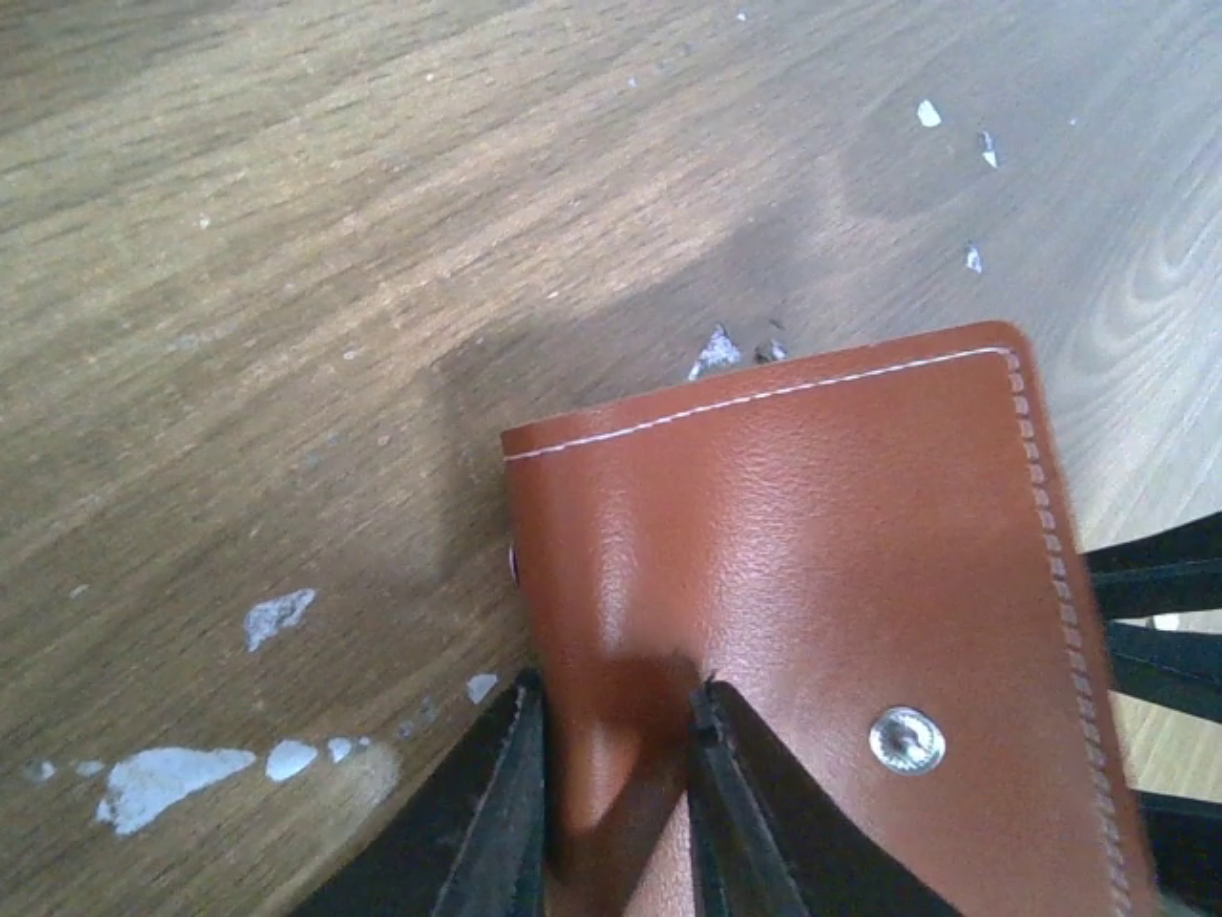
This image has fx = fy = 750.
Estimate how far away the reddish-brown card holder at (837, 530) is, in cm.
9.6
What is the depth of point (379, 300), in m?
0.090
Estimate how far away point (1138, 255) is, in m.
0.204
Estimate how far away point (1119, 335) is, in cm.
19.5
